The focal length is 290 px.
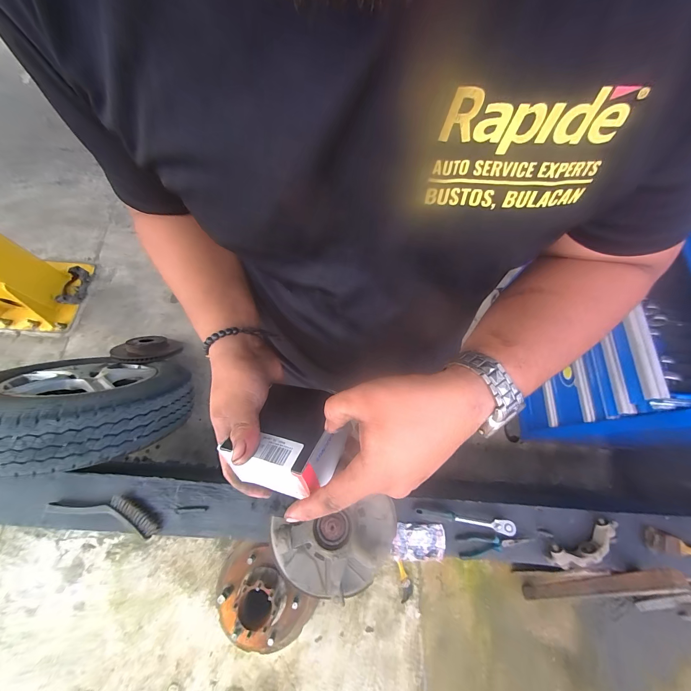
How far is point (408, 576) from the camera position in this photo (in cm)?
114.4

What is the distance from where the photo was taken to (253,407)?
0.847 ft

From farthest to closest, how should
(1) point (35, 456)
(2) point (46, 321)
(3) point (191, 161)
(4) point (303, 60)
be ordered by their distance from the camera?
1. (2) point (46, 321)
2. (1) point (35, 456)
3. (3) point (191, 161)
4. (4) point (303, 60)

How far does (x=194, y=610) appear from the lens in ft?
3.678

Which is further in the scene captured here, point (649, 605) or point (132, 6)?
point (649, 605)

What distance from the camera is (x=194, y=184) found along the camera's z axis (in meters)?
0.196

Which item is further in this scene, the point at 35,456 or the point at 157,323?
the point at 157,323

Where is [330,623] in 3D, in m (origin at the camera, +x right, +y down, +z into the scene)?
(-0.057, 1.041, 1.102)

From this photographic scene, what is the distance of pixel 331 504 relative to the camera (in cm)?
20.7

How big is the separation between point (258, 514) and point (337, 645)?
741 millimetres

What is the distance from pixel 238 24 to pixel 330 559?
812 mm

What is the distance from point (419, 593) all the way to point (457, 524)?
60.4cm

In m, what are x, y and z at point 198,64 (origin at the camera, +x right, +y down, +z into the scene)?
(-0.073, -0.140, 0.146)

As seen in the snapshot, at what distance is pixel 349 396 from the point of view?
0.218 m

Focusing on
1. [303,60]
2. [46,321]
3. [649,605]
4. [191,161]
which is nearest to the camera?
[303,60]

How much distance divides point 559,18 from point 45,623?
6.503 ft

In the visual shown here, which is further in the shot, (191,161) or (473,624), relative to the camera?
(473,624)

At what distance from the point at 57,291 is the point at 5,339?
32.1 centimetres

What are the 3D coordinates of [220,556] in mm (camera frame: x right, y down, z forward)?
(-495, 839, 1169)

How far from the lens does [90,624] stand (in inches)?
44.02

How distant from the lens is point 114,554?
119.1 cm

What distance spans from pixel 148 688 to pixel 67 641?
0.353 m

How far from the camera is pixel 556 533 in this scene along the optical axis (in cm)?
77.7
